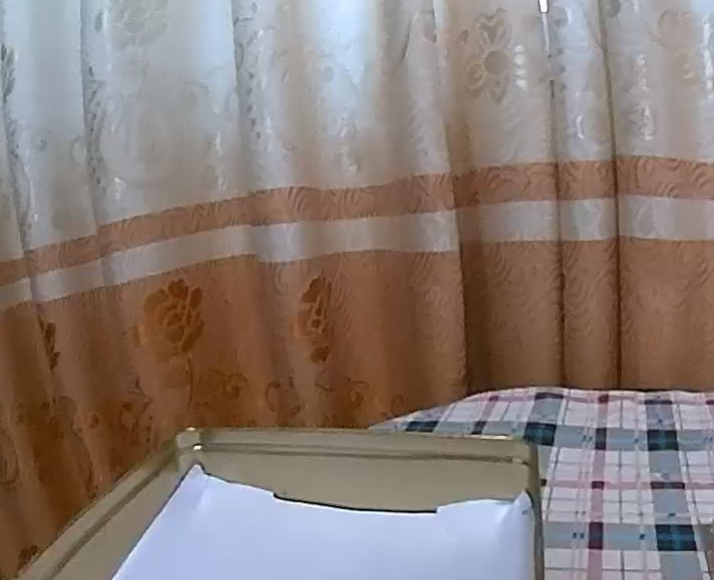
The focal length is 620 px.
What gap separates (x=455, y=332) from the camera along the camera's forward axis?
0.524 meters

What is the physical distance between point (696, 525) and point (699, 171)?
11.32 inches

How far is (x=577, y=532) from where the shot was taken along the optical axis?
0.275 metres

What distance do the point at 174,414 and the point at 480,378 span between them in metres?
0.336

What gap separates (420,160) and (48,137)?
17.68 inches

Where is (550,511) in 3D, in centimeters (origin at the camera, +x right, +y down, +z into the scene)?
(10.3, 11.6, 30.0)

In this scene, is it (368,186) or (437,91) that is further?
(368,186)

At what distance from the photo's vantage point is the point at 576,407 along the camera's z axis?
1.330 ft

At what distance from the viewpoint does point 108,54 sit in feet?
1.916

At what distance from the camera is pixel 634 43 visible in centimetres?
41.8

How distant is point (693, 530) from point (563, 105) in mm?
339

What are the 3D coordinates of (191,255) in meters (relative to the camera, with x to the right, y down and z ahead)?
(-0.179, -0.043, 0.651)

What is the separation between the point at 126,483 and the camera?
0.899ft

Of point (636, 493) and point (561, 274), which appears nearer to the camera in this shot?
point (636, 493)

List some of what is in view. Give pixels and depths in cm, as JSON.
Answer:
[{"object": "curtain", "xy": [466, 72], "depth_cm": 49.4}, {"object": "gold tin", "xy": [354, 451], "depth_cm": 31.2}, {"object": "table", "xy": [665, 494], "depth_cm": 29.5}]

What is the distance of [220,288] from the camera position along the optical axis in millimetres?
671

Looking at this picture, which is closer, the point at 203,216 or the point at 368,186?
the point at 368,186

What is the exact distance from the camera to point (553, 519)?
292 millimetres
